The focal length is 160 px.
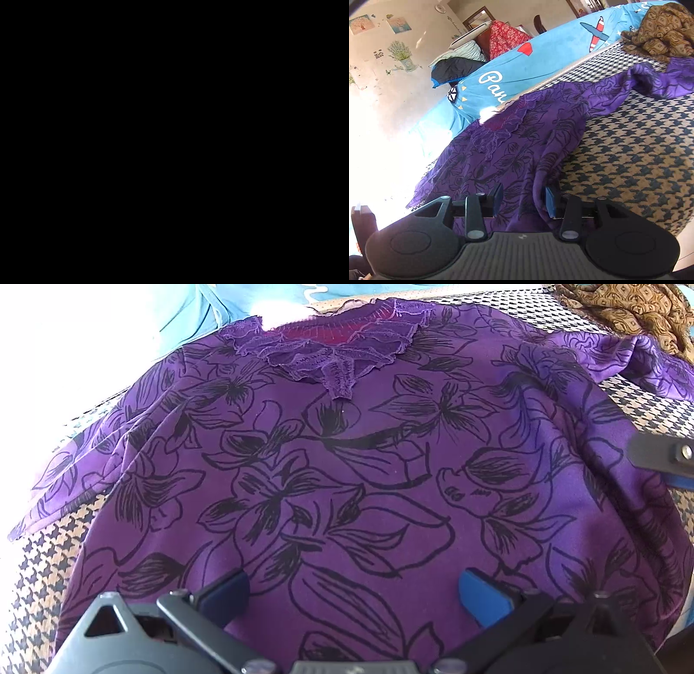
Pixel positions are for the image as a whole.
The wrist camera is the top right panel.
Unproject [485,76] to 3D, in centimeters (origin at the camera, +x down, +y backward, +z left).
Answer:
(-27.4, -54.6, 13.7)

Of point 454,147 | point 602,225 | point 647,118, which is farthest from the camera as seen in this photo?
point 454,147

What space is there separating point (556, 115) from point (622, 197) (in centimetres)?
22.0

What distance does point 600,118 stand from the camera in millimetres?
260

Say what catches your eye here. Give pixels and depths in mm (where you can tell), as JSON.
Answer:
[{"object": "brown garment", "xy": [661, 32]}, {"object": "houndstooth cover", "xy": [640, 155], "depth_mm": 167}]

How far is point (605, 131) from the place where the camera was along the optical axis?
0.759 feet

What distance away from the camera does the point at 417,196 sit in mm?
426

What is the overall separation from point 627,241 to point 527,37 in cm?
143.2

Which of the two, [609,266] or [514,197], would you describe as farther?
[514,197]

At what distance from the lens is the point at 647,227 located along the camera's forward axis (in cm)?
4.9

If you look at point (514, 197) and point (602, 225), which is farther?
point (514, 197)

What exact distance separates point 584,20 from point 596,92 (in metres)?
0.471

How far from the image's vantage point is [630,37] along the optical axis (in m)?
0.374

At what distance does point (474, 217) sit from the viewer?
0.226 feet

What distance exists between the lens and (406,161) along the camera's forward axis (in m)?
0.659

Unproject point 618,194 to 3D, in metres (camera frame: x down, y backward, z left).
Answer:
(0.052, -0.156, -0.110)

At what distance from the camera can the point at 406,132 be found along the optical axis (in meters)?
1.071

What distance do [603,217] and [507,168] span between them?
25.0 centimetres
